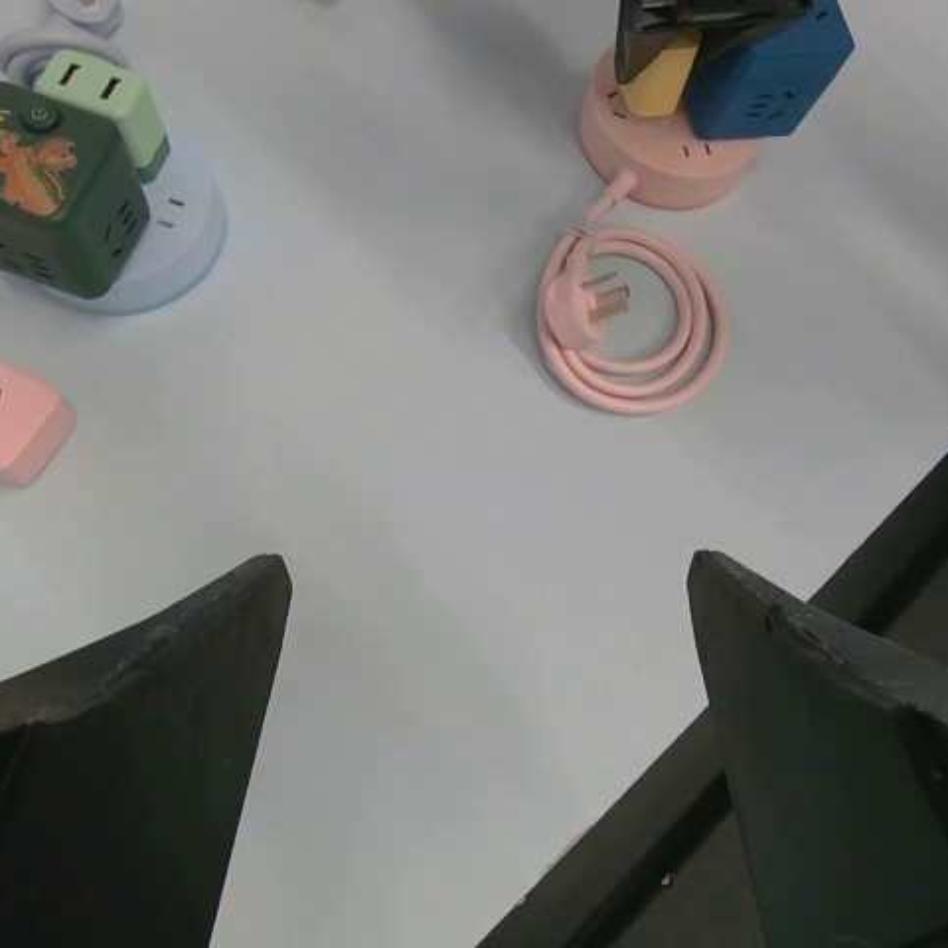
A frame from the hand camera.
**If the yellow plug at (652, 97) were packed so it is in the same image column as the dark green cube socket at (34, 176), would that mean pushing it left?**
yes

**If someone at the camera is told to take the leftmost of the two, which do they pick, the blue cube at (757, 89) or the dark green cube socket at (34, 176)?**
the dark green cube socket

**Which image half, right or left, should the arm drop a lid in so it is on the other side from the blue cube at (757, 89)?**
left

